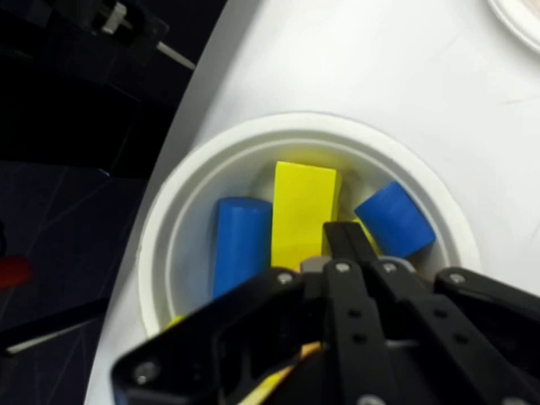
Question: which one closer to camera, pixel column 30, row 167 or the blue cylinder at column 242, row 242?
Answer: The blue cylinder at column 242, row 242.

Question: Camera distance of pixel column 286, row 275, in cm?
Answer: 12.0 centimetres.

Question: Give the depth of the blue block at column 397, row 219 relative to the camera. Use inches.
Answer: 7.1 inches.

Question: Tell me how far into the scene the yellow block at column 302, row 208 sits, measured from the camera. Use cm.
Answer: 19.1 centimetres.

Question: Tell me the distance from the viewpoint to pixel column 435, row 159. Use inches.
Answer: 8.7 inches.

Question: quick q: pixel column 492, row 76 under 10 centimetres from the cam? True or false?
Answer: False.

